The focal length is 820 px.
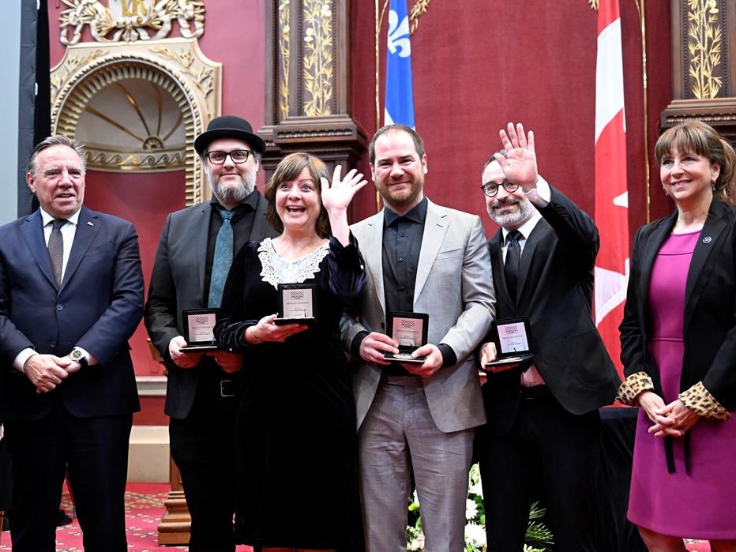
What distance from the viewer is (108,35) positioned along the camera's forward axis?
19.1 feet

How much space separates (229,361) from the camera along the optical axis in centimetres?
260

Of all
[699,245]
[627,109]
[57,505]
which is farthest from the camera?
[627,109]

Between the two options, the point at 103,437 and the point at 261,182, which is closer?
the point at 103,437

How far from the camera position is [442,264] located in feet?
8.44

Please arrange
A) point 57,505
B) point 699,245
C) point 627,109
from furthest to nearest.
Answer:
point 627,109 > point 57,505 > point 699,245

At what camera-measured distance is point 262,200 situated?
9.64 ft

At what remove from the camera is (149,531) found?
434cm

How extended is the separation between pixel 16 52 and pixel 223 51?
1.96 meters

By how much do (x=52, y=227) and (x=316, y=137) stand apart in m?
2.29

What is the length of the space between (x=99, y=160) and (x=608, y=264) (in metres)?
3.89

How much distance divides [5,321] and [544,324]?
175 cm

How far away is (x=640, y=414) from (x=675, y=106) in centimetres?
284

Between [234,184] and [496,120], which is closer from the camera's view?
[234,184]

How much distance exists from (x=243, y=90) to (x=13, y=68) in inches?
77.2

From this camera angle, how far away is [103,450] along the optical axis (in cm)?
271

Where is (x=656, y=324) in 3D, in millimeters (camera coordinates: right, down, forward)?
(847, 144, 2402)

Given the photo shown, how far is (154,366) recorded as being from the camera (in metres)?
6.16

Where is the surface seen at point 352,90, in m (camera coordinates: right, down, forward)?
(-0.10, -1.18, 5.22)

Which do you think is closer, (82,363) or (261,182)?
(82,363)

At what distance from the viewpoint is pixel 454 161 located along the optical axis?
522cm

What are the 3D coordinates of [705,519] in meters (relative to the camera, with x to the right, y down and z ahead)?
(0.91, 0.66, 2.21)

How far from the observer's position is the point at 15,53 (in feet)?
13.0
